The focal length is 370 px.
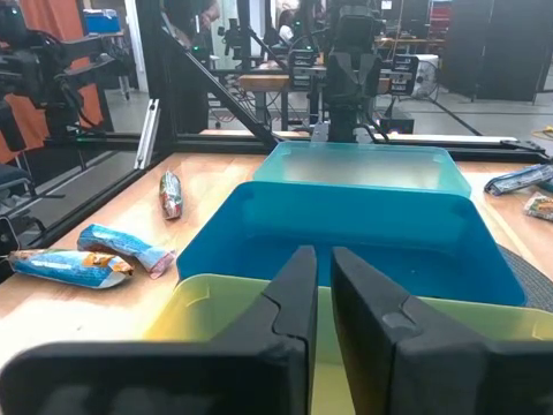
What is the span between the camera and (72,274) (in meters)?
0.37

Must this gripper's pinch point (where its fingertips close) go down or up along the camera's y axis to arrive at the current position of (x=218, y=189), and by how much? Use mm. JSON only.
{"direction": "up", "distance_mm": 47}

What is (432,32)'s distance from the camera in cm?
506.7

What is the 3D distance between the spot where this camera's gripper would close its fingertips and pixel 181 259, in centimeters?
20.7

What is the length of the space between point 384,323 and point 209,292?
22.2 centimetres

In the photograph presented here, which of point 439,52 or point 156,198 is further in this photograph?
point 439,52

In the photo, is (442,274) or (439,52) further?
(439,52)

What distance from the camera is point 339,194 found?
42.0 centimetres

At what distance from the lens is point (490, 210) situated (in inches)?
20.04

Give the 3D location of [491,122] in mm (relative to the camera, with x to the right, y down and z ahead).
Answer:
(2532, -998, 4235)

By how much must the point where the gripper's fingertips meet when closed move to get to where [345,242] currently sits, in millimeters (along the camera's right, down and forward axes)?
(67, 24, 330)

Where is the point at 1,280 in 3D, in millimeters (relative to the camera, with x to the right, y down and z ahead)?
(-284, 76, 393)

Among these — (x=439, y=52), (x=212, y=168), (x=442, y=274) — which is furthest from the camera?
(x=439, y=52)

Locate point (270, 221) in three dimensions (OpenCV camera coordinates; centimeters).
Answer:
(-0.7, 1.7, 45.2)

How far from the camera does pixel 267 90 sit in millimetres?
1971

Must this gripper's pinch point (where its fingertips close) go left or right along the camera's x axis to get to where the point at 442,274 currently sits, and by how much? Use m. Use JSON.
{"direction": "right", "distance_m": 0.157}

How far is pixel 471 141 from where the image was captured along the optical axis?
76.1cm

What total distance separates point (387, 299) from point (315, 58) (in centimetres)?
55.7

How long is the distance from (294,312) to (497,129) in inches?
182.27

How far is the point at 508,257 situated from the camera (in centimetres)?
39.9

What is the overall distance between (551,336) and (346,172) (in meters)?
0.29

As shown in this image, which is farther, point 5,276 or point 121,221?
point 121,221

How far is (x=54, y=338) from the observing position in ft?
1.03

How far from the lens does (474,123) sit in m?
4.20

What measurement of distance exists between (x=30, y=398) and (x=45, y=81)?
878mm

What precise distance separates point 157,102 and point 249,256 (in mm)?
468

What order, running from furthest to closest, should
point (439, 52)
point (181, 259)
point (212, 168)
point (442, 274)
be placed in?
point (439, 52) → point (212, 168) → point (442, 274) → point (181, 259)
